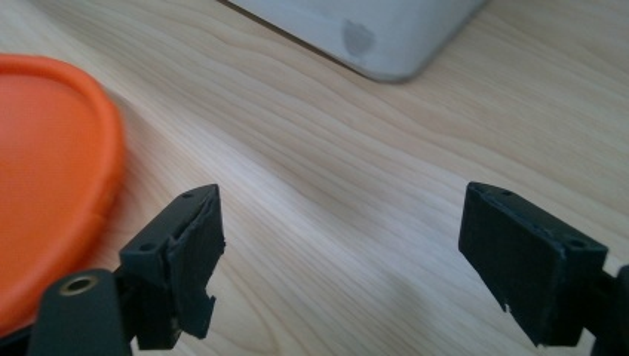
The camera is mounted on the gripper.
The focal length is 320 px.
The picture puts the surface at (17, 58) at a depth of 6.9 in.
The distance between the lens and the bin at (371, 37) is 6.3 in.
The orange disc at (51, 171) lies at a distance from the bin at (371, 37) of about 6.6 in.
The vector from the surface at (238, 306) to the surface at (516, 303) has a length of 3.7 in.
